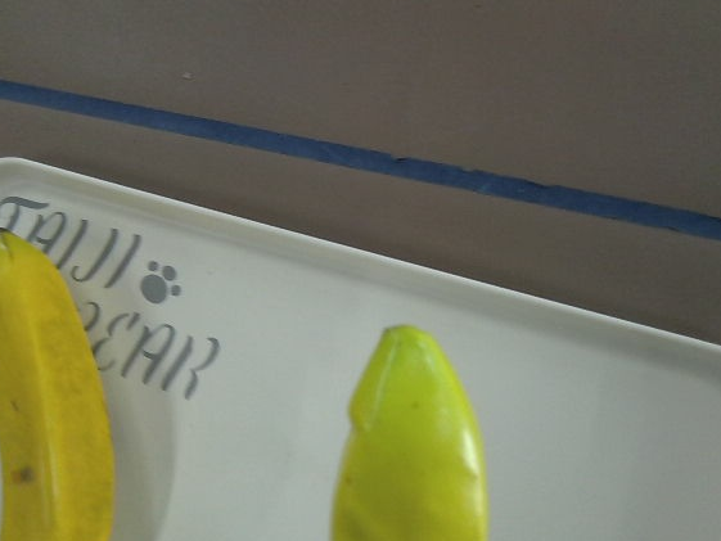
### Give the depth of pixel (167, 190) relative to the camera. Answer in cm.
25.9

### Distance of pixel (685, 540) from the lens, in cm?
20.8

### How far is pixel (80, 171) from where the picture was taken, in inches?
10.5

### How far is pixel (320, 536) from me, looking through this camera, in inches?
9.0

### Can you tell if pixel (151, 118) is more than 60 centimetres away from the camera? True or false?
false

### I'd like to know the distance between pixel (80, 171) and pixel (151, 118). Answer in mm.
40

